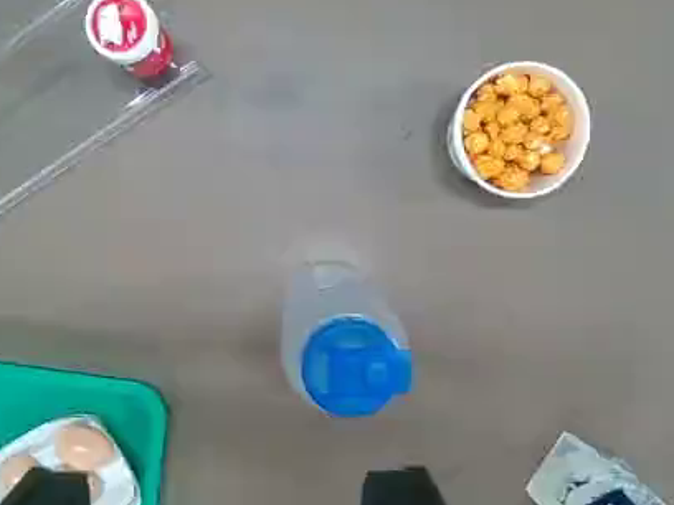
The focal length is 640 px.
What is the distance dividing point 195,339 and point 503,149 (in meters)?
0.341

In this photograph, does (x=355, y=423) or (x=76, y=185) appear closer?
(x=76, y=185)

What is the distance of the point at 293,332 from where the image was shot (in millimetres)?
456

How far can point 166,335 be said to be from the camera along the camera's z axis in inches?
24.79

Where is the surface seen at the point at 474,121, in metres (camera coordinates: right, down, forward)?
(0.118, -0.113, 0.573)

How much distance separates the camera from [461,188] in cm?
64.1

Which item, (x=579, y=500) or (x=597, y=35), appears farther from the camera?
(x=597, y=35)

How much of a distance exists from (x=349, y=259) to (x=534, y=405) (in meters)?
0.241

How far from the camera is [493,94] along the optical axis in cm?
57.9

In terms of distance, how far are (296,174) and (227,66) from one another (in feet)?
0.401

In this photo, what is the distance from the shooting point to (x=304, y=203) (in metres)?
0.630

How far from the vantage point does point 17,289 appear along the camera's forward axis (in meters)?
0.613

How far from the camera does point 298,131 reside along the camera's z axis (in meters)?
0.623

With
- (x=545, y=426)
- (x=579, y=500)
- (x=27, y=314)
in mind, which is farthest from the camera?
(x=545, y=426)

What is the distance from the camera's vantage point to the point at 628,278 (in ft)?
2.173

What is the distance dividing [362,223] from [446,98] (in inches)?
5.66

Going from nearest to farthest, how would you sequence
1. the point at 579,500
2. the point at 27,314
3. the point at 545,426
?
the point at 579,500 → the point at 27,314 → the point at 545,426

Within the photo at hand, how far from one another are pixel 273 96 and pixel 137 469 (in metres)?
0.399

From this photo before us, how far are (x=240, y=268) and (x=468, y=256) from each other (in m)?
0.225

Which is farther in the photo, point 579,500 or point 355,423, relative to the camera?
point 355,423

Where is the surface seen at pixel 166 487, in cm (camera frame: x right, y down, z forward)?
(-17.8, 24.6, 64.3)

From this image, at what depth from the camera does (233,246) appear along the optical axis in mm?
628

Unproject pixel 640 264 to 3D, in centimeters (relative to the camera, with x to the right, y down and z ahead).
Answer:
(29.7, 1.3, 66.2)
